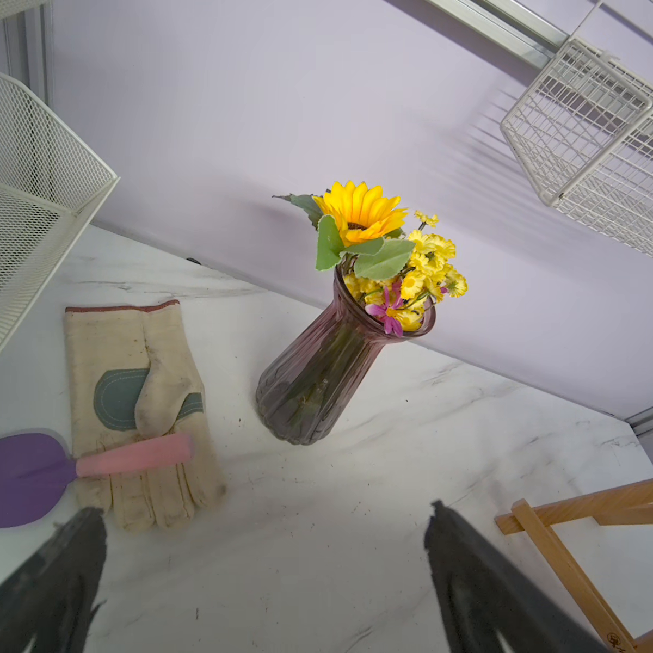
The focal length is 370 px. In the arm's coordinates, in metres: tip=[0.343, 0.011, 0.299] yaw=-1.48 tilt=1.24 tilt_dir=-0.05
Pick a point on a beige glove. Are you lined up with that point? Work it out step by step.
Beige glove: pixel (134, 379)
Going straight down, the gripper lands at: (140, 634)
Gap right in the picture ≈ -0.056 m
Gap up in the picture ≈ 0.203 m
Picture right, in the arm's axes = (cos(yaw), sin(yaw)) = (cos(-1.48), sin(-1.48)) = (0.091, -0.996)
Picture up, in the arm's axes = (-sin(yaw), cos(yaw)) = (0.996, 0.091)
Move = gap right × picture right + gap up × picture up = -0.056 × (0.091, -0.996) + 0.203 × (0.996, 0.091) = (0.197, 0.074) m
Target = tip + move = (0.343, 0.011) + (0.197, 0.074) = (0.540, 0.085) m
Length of the move = √(0.197² + 0.074²) = 0.210 m
Lined up (within 0.02 m)? 0.210 ≥ 0.02, so no
